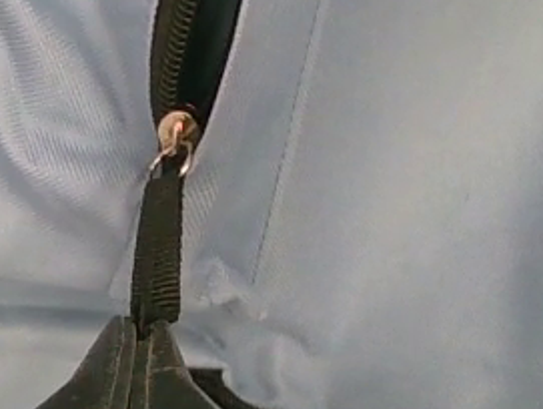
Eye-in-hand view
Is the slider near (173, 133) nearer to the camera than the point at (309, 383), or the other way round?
Pretty sure it's the slider near (173, 133).
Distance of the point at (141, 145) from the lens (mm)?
Roughly 204 mm.
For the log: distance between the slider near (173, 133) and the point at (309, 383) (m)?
My estimate is 0.089 m.
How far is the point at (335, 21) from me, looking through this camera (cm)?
The camera is 22.1 cm from the point at (335, 21).
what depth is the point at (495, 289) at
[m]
Looks like 0.242 m.
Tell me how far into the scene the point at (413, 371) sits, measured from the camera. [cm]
Estimated at 23.9 cm.
